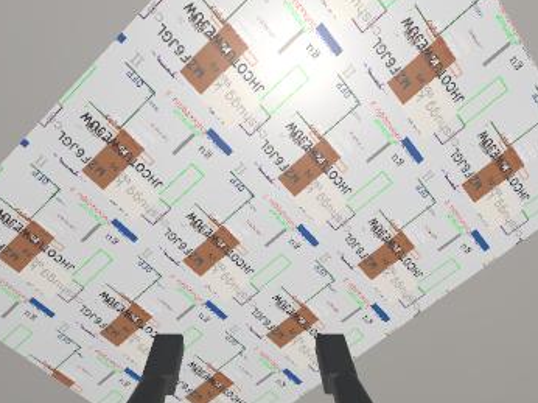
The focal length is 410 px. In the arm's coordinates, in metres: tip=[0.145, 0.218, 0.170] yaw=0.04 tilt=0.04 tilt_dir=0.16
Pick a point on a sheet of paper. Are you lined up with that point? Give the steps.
Sheet of paper: at (269, 157)
Spot straight below the gripper: (243, 239)
Offset right in the image: about 0.013 m
Offset up in the image: about 0.043 m
Image right, in the arm's axes = (cos(yaw), sin(yaw)) = (cos(0.04), sin(0.04)) = (0.999, 0.040)
Image up, in the arm's axes = (-sin(yaw), cos(yaw)) = (-0.040, 0.999)
Move = offset right * image right + offset up * image up = 0.013 * (0.999, 0.040) + 0.043 * (-0.040, 0.999) = (0.011, 0.043) m
New position = tip + move = (0.145, 0.218) + (0.011, 0.043) = (0.156, 0.261) m
Length of the move = sqrt(0.011^2 + 0.043^2) = 0.044 m
Lined up (within 0.02 m)? 0.044 >= 0.02, so no
